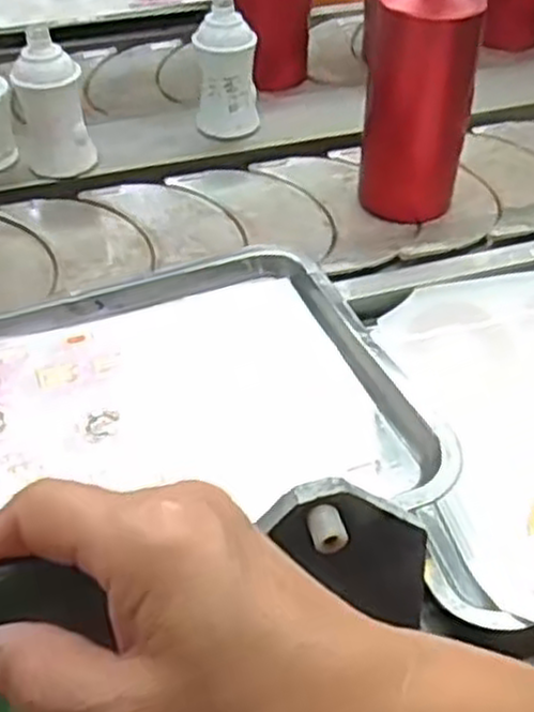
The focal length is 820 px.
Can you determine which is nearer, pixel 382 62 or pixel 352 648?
pixel 352 648

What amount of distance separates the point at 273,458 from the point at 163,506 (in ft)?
0.853

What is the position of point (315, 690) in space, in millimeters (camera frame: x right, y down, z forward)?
(12, 82, 204)

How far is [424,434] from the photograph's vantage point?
0.459m

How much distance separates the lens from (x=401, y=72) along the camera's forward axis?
24.44 inches

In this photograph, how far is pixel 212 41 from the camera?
0.727m

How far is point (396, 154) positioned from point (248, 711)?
0.530 meters

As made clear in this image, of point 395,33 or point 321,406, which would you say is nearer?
point 321,406

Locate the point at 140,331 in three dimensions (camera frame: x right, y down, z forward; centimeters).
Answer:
(-8.5, -1.7, 55.8)

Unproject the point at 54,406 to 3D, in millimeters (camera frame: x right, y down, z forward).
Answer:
(-130, 30, 510)

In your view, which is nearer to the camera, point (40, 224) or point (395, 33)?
point (395, 33)

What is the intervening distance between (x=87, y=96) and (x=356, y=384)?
1.789 ft

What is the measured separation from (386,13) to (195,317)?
0.272m

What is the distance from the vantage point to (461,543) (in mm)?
476

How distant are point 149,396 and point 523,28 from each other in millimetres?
697

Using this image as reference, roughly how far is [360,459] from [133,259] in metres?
0.288

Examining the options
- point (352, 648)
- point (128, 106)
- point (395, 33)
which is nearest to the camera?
point (352, 648)

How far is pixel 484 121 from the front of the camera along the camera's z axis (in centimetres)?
83.1

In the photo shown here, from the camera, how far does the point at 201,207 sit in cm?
71.4

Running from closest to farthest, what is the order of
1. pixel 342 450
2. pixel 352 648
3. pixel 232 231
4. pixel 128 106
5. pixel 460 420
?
pixel 352 648
pixel 342 450
pixel 460 420
pixel 232 231
pixel 128 106

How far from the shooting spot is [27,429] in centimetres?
49.7

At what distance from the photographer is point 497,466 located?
1.717ft

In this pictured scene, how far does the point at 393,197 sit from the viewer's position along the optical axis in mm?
681
